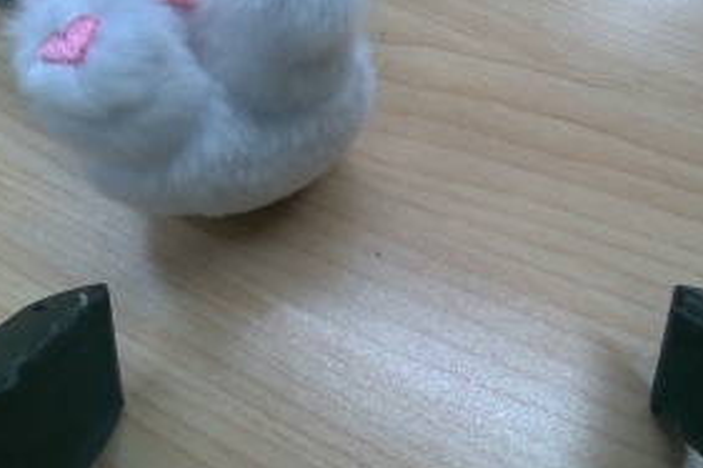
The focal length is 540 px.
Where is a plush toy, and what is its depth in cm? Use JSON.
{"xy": [196, 73], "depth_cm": 7.6}
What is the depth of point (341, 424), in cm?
9.8
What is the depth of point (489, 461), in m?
0.095
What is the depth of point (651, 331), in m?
0.104
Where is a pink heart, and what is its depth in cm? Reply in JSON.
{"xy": [63, 51], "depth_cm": 6.9}
